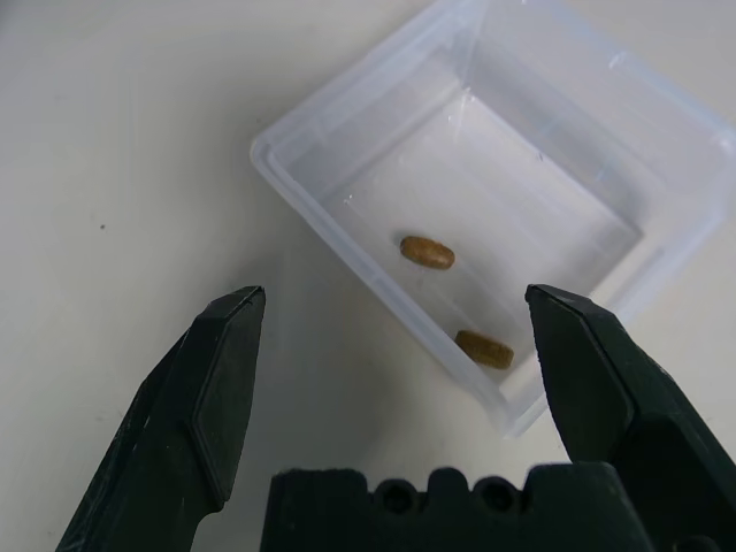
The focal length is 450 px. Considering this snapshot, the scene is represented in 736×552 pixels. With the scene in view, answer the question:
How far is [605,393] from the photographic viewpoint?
0.275 ft

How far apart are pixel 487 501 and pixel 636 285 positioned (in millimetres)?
123

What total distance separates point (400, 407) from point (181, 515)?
8.1cm

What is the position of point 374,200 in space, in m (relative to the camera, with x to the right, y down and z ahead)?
(0.005, -0.028, 0.170)

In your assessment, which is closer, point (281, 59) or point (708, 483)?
point (708, 483)

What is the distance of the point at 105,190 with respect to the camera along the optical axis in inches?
7.02

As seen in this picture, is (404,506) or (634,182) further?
(634,182)

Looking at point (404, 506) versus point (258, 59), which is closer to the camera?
point (404, 506)

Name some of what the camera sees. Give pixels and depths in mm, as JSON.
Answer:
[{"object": "box", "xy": [345, 161], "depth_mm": 174}]

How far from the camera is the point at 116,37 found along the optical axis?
8.08 inches

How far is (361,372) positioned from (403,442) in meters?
0.03

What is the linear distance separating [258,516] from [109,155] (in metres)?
0.15

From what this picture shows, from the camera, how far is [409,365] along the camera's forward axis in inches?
5.96

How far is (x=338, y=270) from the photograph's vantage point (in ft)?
0.54

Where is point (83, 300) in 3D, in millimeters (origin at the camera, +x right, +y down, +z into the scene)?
(-100, 9, 163)

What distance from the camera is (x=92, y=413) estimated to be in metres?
0.15

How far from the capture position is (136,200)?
0.18 metres

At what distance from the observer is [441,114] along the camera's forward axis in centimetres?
18.1
